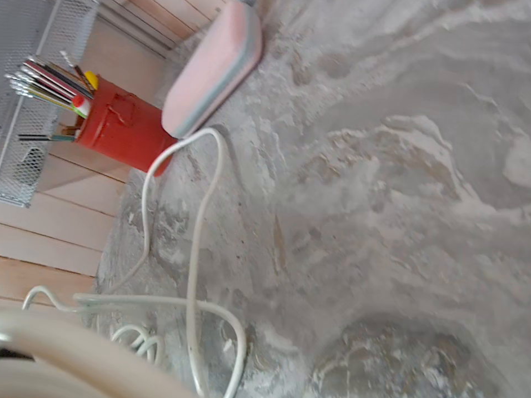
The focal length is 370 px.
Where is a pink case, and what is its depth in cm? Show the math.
Location: (226, 55)
Opposite edges: (174, 136), (255, 12)
Span in the image = sqrt((255 - 174)^2 + (136 - 12)^2) = 148 px
Actual span ≈ 17.3 cm
Depth = focal length * actual span / span in the image = 370 * 17.3 / 148 = 43.2 cm
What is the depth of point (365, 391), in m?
0.21
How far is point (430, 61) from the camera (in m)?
0.24
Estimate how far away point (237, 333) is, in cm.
30.1
